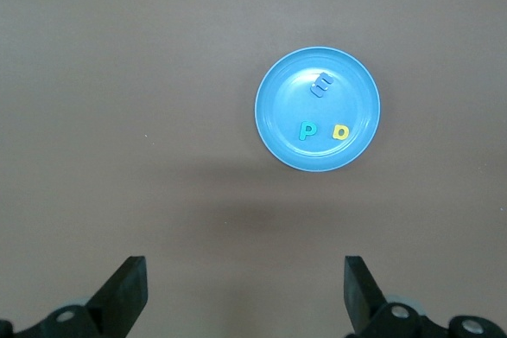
How far should I advance the hand so its fingertips are level with the blue plate located at (318, 100)?
Answer:
Looks like 391 millimeters.
For the next grasp on the blue plate located at (318, 100), shift left or shift right?
Answer:
Right for the blue plate located at (318, 100).
